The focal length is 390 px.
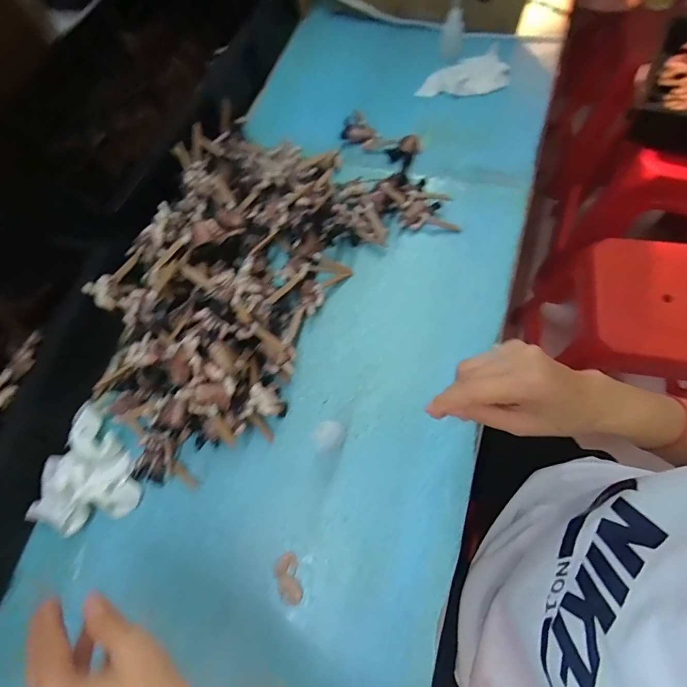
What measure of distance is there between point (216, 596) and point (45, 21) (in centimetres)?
97.9

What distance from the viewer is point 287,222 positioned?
0.484 meters

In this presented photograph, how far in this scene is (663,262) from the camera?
775mm

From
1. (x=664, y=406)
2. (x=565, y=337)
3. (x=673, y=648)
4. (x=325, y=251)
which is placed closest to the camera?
(x=673, y=648)

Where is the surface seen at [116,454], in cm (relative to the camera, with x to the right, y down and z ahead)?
(-24.1, 11.8, 41.5)

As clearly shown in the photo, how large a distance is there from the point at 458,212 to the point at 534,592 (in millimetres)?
416

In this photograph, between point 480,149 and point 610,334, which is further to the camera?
point 610,334

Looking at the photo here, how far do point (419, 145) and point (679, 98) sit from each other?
644 mm

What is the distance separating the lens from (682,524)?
0.233 meters

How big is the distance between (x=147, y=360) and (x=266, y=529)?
0.205 meters

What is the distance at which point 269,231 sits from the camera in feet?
1.581

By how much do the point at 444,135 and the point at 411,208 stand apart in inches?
5.54

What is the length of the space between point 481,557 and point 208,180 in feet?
1.822

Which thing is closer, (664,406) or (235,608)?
(664,406)

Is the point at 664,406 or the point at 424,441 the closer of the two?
the point at 664,406

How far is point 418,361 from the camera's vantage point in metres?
0.440

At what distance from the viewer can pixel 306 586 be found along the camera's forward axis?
365mm

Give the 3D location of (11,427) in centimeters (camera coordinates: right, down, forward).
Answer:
(-33.0, 8.4, 38.9)

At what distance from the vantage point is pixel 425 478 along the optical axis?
0.395 metres

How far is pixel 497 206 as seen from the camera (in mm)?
502

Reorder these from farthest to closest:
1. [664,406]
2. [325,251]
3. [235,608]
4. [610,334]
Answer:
[610,334], [325,251], [235,608], [664,406]

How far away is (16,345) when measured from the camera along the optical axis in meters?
0.475

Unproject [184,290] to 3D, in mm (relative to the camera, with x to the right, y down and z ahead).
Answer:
(-189, -64, 467)
